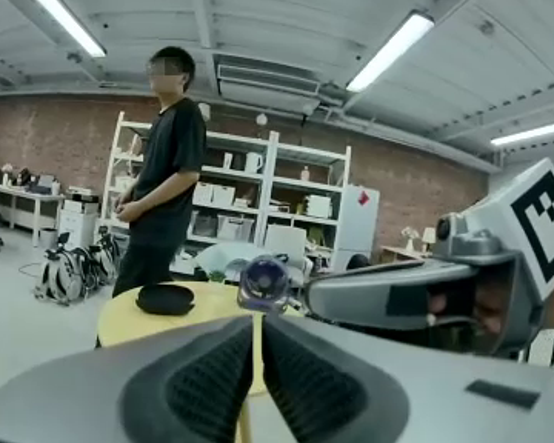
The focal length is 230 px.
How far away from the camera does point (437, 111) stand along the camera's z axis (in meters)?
2.91

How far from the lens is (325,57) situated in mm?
2275

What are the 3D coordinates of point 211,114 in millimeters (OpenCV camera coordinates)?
(-944, -1567, 3092)

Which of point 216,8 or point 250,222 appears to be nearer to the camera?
point 216,8

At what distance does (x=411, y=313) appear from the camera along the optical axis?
0.408ft

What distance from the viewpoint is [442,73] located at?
2052 millimetres

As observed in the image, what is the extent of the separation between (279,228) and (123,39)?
3.05 m

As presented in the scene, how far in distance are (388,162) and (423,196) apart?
3.049 feet

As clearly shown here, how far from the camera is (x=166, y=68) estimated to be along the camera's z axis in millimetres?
899

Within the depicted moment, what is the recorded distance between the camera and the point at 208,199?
260.3 cm

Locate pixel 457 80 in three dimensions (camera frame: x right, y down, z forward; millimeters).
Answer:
(2165, -1595, 2093)

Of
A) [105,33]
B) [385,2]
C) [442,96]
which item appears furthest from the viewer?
[442,96]

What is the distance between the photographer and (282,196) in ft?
10.66

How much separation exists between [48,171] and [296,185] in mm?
3993

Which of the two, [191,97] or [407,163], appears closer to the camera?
[191,97]

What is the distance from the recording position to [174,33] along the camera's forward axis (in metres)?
1.98

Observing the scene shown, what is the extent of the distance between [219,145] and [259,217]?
113.9 centimetres

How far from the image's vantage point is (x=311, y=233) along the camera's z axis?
3070 millimetres

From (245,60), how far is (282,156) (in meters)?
1.32

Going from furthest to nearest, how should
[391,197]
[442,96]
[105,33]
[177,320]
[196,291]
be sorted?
[391,197]
[442,96]
[105,33]
[196,291]
[177,320]

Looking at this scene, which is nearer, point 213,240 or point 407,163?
point 213,240

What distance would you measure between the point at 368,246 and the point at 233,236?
1752 millimetres

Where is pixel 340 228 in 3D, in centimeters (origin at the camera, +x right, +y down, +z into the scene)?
(79.4, 9.0, 286.0)
